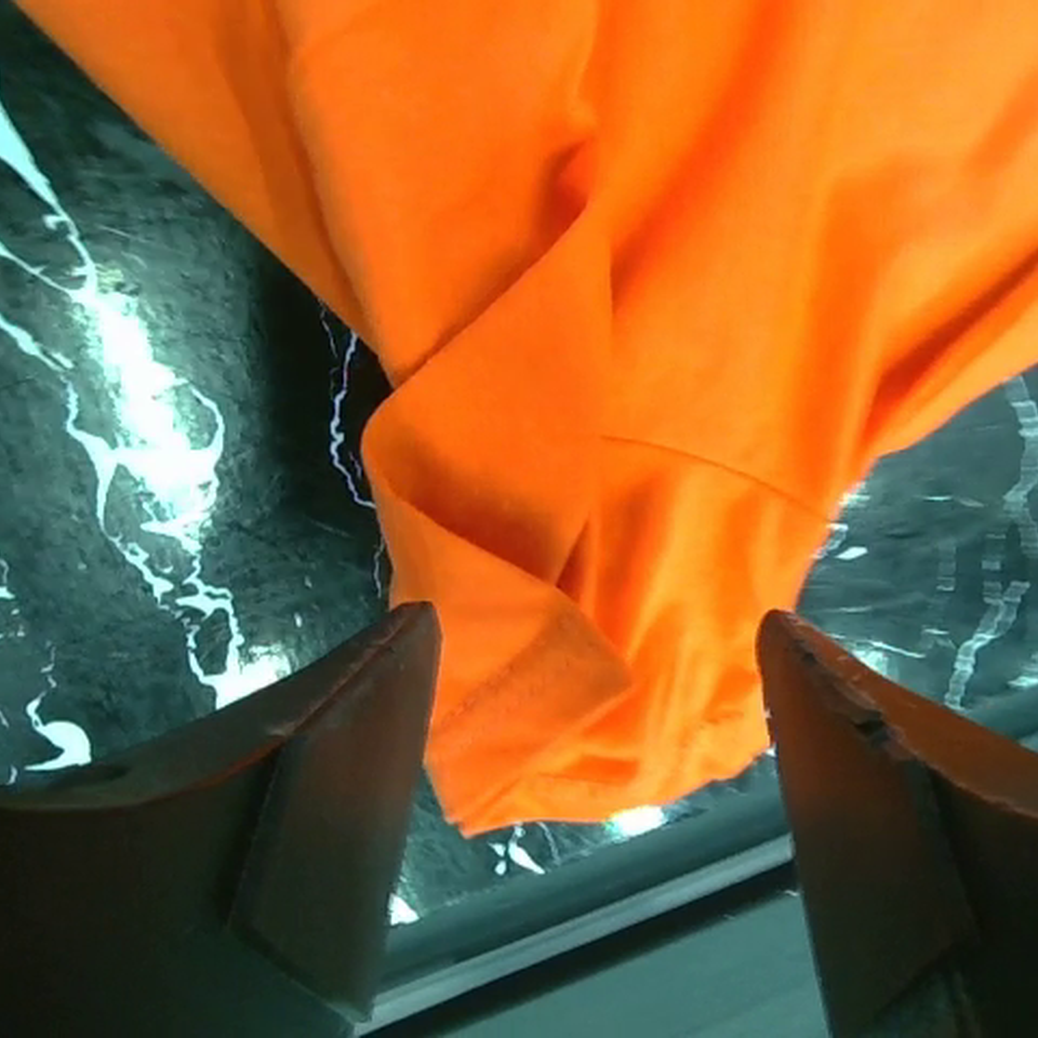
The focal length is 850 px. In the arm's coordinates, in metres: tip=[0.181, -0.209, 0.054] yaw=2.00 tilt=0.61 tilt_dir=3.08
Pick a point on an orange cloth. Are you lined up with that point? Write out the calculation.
Orange cloth: at (671, 258)
Spot straight below the gripper: (570, 596)
Gap right in the picture ≈ 0.024 m
Gap up in the picture ≈ 0.063 m
Picture right, in the arm's axes = (cos(yaw), sin(yaw)) = (cos(2.00), sin(2.00)) = (-0.416, 0.909)
Picture up, in the arm's axes = (-sin(yaw), cos(yaw)) = (-0.909, -0.416)
Move = gap right × picture right + gap up × picture up = 0.024 × (-0.416, 0.909) + 0.063 × (-0.909, -0.416) = (-0.067, -0.004) m
Goal = tip + move = (0.181, -0.209) + (-0.067, -0.004) = (0.114, -0.213) m
Distance to move = √((-0.067)² + (-0.004)²) = 0.067 m
Lined up (within 0.02 m)? 0.067 ≥ 0.02, so no
